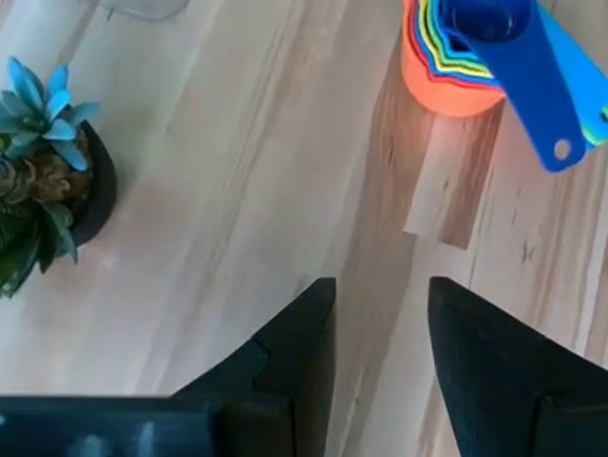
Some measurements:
Can you see whether the point at (x=302, y=404) or the point at (x=77, y=367) is farther from the camera? -> point at (x=77, y=367)
So how far is the point at (x=175, y=115) from the point at (x=302, y=404)? Measure in cm. -> 31.4
Looking at this photo, what's the depth of the point at (x=237, y=98)? Measure in cm. -> 34.5
What is the direct line distance between the point at (x=223, y=25) and the point at (x=77, y=367)? Measure in cm. -> 25.7
